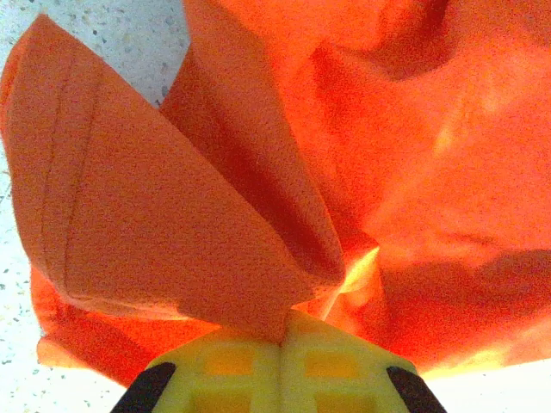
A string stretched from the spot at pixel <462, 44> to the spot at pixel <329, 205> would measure 99 millimetres.
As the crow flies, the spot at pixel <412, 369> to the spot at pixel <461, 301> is 149 millimetres.
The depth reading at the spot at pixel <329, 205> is 176 millimetres.
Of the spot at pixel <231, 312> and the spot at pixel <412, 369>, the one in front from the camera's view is the spot at pixel <412, 369>.
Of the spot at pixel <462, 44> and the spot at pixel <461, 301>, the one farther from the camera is the spot at pixel <461, 301>.
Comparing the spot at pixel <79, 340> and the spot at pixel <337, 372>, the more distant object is the spot at pixel <79, 340>.
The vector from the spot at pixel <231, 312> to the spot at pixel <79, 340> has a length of 113 millimetres.
